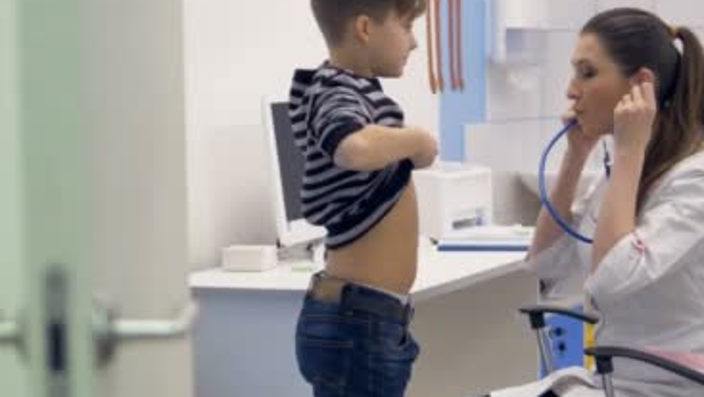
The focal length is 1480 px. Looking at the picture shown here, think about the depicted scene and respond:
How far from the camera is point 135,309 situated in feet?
3.88

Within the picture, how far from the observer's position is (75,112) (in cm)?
97

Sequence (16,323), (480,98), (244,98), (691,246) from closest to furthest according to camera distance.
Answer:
(16,323), (691,246), (244,98), (480,98)

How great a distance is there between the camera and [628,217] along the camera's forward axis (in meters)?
2.21

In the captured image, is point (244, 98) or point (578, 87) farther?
point (244, 98)

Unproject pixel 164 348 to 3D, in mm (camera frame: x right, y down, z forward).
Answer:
(-165, 131, 1302)

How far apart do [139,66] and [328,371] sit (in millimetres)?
1126

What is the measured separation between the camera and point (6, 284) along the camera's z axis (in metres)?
1.73

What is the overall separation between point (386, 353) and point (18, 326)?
1285 mm

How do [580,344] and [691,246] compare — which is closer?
[691,246]

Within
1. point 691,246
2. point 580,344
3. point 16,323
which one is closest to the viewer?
point 16,323

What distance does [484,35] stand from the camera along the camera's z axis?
15.9ft

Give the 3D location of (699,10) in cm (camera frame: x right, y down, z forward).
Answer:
(122, -66, 514)

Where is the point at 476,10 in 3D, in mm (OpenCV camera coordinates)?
(403, -608, 4771)

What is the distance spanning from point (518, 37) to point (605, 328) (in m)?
2.85

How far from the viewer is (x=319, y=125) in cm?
228

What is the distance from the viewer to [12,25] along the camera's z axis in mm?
1762

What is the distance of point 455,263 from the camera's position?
3.17 m

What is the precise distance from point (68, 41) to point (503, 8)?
13.0 ft

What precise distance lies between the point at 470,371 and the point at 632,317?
1.24 metres

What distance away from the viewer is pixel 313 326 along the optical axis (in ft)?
7.55

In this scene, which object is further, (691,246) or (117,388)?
(691,246)

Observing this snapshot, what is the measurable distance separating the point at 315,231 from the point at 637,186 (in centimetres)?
116
